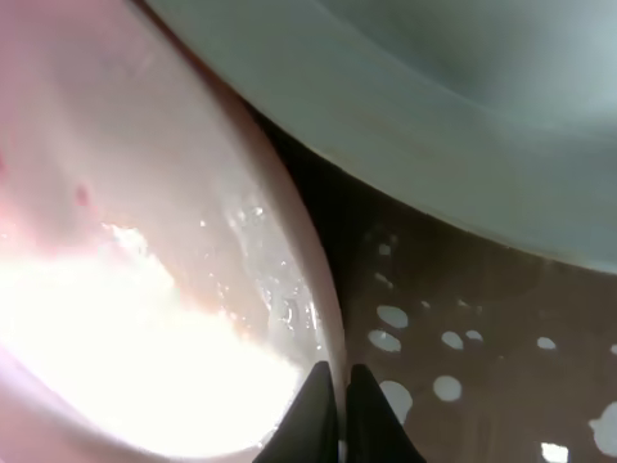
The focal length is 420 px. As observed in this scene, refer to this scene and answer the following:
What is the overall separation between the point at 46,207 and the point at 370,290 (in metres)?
0.101

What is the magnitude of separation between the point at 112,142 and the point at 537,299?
0.353ft

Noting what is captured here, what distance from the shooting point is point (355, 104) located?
77 millimetres

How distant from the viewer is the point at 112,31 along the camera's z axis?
0.096 m

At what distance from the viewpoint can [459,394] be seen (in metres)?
0.106

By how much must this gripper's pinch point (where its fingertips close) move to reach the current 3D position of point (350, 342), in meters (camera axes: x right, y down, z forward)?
(0.004, -0.004, 0.019)

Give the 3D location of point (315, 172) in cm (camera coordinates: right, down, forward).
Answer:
(0.2, -1.3, 9.3)

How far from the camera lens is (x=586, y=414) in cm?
9.2

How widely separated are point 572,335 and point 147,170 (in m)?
0.107

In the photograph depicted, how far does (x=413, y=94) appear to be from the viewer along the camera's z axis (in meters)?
0.074

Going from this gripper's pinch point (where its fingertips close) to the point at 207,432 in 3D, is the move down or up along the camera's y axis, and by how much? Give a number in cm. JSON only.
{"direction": "down", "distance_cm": 3.2}

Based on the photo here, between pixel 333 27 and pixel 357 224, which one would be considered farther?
pixel 357 224

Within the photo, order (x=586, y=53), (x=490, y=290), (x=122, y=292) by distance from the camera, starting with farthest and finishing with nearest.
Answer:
(x=122, y=292) > (x=490, y=290) > (x=586, y=53)

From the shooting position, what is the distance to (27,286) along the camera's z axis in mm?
152

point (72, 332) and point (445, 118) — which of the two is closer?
point (445, 118)

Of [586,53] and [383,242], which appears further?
[383,242]

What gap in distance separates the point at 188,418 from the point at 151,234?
6.7 cm

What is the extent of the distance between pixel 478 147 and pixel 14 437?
194 millimetres

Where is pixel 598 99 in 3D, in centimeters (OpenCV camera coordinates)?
(4.6, -2.1, 6.3)

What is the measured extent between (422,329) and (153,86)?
0.280 ft

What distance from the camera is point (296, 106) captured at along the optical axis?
8.1cm

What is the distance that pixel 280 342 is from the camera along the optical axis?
4.33 inches

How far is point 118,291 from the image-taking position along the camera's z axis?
0.133 meters

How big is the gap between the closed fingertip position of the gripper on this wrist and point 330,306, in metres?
0.017

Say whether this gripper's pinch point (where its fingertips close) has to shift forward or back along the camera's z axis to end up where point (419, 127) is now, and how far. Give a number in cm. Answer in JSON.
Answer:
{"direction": "back", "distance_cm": 2.0}

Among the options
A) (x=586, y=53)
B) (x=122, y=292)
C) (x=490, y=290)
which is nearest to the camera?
(x=586, y=53)

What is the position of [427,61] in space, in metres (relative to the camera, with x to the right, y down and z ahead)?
(0.021, -0.030, 0.071)
